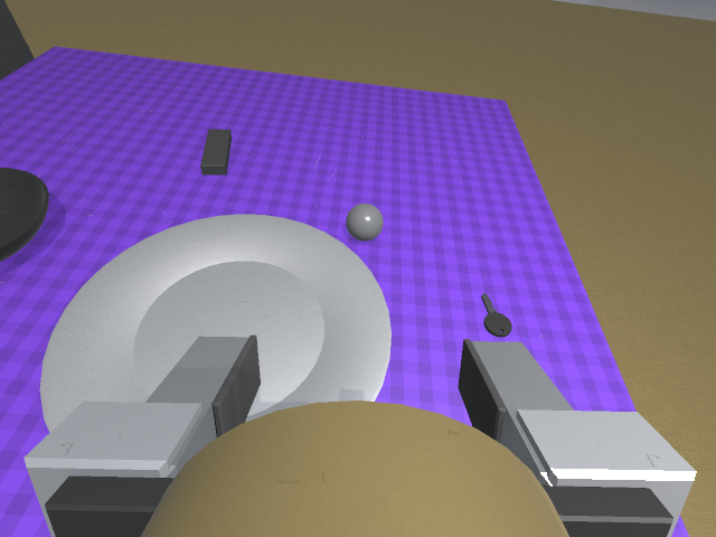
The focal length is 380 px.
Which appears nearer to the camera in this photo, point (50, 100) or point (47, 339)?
point (47, 339)

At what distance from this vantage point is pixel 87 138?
490 mm

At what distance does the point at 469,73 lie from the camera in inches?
94.88

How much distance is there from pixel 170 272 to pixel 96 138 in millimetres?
276

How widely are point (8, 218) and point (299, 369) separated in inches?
13.44

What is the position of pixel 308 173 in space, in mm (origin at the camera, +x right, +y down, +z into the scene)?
(-63, -121, 483)

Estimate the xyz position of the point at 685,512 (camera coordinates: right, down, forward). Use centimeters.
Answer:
(74.6, 55.7, 86.2)

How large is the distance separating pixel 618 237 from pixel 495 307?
1426mm

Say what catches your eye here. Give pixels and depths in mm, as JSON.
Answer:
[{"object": "plate", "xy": [223, 293], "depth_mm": 346}, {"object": "key", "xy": [496, 320], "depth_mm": 355}, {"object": "block", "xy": [216, 152], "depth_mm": 470}, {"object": "ball", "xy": [364, 222], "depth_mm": 383}]

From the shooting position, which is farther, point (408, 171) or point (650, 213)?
point (650, 213)

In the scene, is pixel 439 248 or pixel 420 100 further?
pixel 420 100

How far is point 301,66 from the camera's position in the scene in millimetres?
2246

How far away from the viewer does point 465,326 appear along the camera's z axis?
1.155 ft

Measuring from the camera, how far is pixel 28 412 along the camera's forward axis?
10.62 inches

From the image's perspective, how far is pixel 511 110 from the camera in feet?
6.961

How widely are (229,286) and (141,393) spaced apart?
0.112 metres

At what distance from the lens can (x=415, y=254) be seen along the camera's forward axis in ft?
1.334

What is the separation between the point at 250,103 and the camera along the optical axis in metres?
0.587
